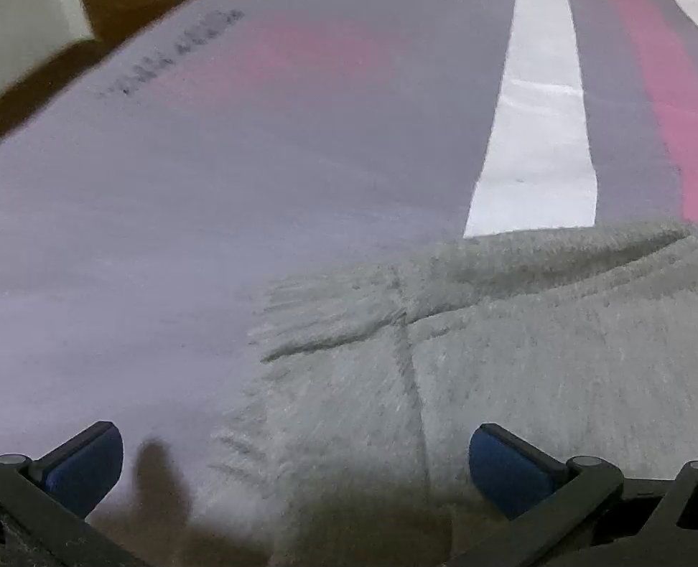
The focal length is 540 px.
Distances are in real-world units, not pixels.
Question: How far does point x=691, y=480 sit from point x=327, y=278?
Answer: Around 13.3 cm

Question: How far is point x=326, y=469 from where the picture was taken?
Answer: Around 13.8 cm

Question: Work out how far point x=326, y=469 is from point x=695, y=378.
Answer: Around 12.7 cm

